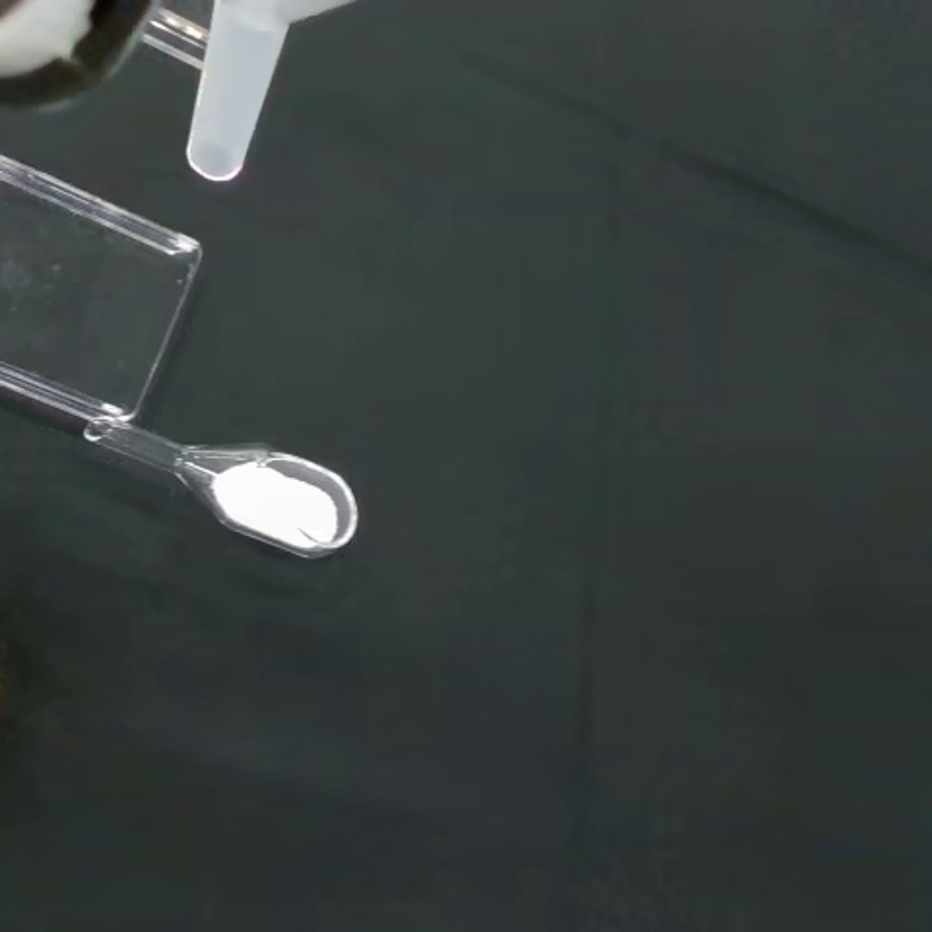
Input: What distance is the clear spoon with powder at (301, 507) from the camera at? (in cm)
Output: 46.7 cm from the camera.
